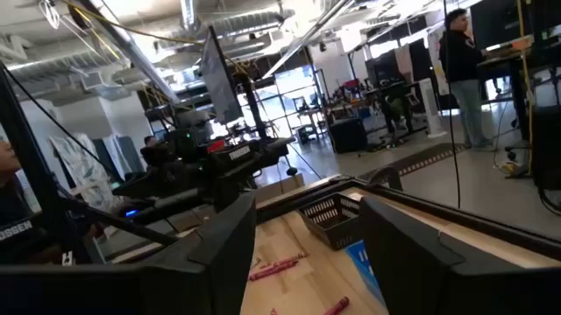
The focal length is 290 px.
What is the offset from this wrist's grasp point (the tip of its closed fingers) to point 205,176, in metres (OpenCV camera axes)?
(-0.181, 0.019, 0.521)

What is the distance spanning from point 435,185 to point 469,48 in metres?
1.38

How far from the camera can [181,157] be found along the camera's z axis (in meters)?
0.64

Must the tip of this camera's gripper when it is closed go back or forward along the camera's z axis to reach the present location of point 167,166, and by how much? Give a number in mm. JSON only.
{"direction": "forward", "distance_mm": 462}

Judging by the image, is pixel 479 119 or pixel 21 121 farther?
pixel 479 119

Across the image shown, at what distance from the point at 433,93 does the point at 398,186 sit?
4105 mm

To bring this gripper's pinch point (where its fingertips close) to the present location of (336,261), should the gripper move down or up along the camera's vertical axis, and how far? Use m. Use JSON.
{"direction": "down", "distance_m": 0.157}

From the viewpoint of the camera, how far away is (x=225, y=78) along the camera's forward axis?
1.16 m

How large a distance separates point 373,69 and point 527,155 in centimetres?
261.0

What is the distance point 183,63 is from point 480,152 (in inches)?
171.55

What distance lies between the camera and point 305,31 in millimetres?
4804

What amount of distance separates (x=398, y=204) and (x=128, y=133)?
4.76m

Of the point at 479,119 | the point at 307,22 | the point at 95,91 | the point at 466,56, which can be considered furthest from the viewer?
the point at 307,22

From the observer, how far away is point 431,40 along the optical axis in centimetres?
398.9

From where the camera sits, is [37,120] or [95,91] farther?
[95,91]

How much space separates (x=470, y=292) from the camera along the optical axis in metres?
0.05

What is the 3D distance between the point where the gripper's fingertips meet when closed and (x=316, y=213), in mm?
551

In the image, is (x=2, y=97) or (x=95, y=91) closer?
(x=2, y=97)

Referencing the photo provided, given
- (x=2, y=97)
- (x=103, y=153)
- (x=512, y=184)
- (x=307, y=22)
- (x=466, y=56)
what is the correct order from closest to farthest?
(x=2, y=97) → (x=512, y=184) → (x=466, y=56) → (x=103, y=153) → (x=307, y=22)

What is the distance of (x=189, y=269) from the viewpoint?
55 millimetres

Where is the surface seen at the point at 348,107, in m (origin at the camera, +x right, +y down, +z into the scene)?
(1.080, -0.863, 4.721)

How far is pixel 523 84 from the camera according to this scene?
8.163 ft

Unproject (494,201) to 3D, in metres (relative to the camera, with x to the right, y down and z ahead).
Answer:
(1.568, 0.314, 2.095)

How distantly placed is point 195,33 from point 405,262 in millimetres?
4548

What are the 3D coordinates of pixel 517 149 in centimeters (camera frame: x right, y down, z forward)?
(210.0, -9.2, 253.0)

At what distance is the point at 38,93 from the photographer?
12.294 ft

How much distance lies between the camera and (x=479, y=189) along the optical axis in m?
2.37
